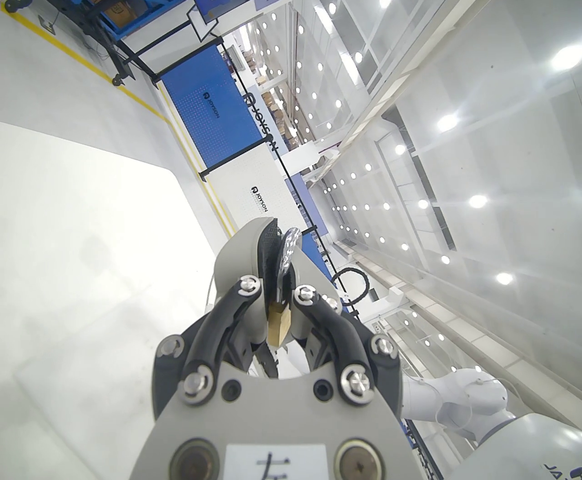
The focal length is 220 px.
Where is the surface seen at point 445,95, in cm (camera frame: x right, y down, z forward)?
(429.9, -380.2, 539.3)

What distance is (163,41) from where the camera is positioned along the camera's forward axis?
237.3 cm

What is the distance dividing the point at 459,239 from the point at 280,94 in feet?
28.656

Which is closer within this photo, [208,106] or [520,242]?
[208,106]

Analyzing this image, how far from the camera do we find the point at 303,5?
6.653 m

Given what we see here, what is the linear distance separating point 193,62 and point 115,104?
1.561 meters

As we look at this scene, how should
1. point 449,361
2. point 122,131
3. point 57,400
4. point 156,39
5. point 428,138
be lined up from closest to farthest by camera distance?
point 57,400 → point 122,131 → point 156,39 → point 428,138 → point 449,361

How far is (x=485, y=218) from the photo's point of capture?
5778mm

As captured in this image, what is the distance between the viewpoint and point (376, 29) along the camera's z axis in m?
5.787

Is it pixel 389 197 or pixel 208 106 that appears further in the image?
pixel 389 197

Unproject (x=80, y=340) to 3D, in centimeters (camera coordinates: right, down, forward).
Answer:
(-24.1, 12.0, 24.3)

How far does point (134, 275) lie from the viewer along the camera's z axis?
0.365 metres

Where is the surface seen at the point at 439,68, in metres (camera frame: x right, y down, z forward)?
(4.066, -4.451, 5.236)

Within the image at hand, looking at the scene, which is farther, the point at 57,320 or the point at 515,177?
the point at 515,177

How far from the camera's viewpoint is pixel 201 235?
0.699 meters

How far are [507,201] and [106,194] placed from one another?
763.9 cm

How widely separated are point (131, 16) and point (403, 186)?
8.420 metres

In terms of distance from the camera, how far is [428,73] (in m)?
5.545

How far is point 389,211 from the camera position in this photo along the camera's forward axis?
895.0cm

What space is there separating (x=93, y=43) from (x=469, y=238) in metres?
8.981

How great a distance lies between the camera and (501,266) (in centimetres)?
580.5

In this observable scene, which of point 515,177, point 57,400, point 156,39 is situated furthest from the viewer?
point 515,177

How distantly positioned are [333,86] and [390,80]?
279.3cm
